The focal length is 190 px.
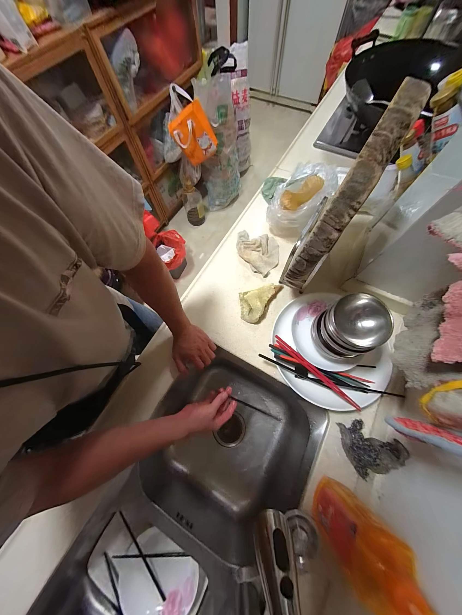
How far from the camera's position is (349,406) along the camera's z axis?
0.46 m

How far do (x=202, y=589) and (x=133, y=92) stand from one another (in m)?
2.14

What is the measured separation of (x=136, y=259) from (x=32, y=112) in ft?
0.58

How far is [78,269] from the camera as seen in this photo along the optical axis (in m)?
0.22

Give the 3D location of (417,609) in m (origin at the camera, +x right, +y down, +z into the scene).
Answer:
(0.206, 0.333, 0.215)

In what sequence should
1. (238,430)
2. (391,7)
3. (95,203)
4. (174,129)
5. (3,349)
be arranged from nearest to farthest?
(3,349)
(95,203)
(238,430)
(174,129)
(391,7)

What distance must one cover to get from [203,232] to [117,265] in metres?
1.56

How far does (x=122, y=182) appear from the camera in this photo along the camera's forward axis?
0.28 meters

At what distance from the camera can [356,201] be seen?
0.883 feet

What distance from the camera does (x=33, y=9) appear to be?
75.7cm

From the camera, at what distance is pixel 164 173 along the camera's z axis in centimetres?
149.4

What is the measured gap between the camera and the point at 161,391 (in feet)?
1.68

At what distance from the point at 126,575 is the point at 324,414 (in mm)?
650

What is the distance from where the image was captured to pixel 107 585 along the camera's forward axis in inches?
18.94

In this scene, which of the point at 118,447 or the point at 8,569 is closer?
the point at 118,447

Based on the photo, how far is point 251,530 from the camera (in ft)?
1.62

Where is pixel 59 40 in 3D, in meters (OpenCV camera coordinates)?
(-0.701, -1.095, 0.797)

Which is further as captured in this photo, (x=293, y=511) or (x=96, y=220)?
(x=293, y=511)

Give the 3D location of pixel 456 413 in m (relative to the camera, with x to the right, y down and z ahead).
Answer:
(0.224, 0.106, 0.194)

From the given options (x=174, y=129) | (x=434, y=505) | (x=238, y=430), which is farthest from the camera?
(x=174, y=129)

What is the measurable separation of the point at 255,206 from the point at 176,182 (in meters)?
1.20

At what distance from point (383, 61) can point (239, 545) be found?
1.69 metres

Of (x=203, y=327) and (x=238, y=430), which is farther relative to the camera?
(x=238, y=430)
